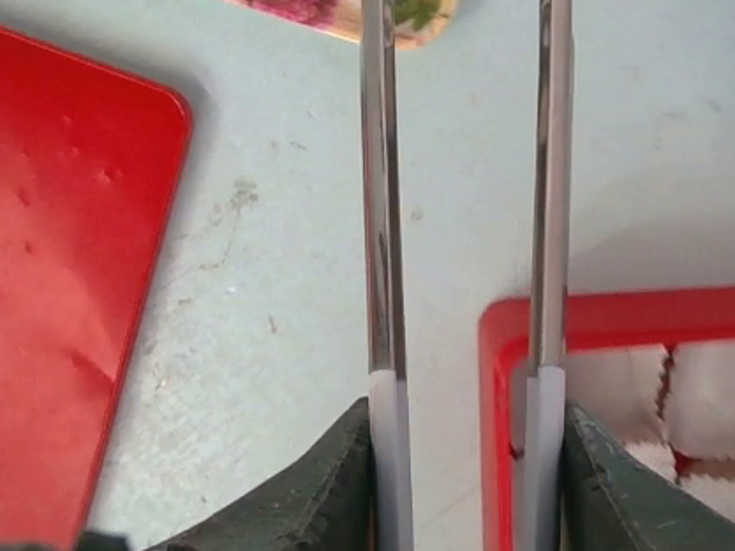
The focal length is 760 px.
What is the depth value of pixel <120, 463>, in inches? Round it. Leave out the unit. Answer: 14
Pixel <103, 484> to pixel <351, 499>, how far, in inches? Round it. Leave out the unit. Answer: 11
depth from camera for pixel <166, 305>
In inches, please. Round it. Leave out the unit. Answer: 13
If you measured from the camera, would pixel <351, 499> or pixel <180, 50> be closer? Answer: pixel <351, 499>
How far back from the lens is pixel <254, 321>, in inches? Round it. Leave out the unit. Answer: 13
